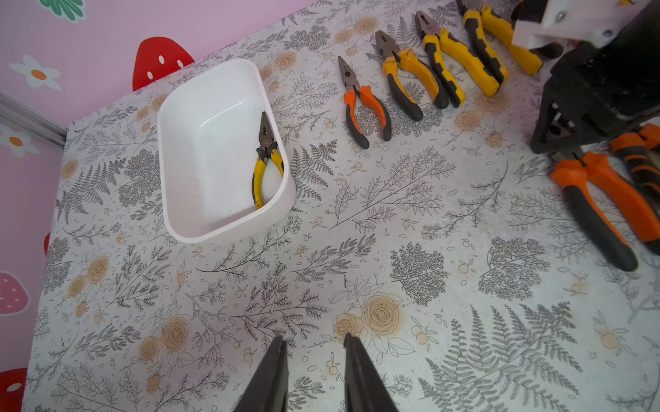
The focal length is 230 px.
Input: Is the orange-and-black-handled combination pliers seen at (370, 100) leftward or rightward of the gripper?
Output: right
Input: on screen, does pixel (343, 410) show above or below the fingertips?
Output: below
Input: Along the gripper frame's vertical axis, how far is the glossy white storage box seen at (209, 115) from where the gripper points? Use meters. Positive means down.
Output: -0.054
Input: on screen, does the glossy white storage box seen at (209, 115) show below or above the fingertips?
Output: above
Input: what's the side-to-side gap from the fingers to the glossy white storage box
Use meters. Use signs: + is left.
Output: 0.178
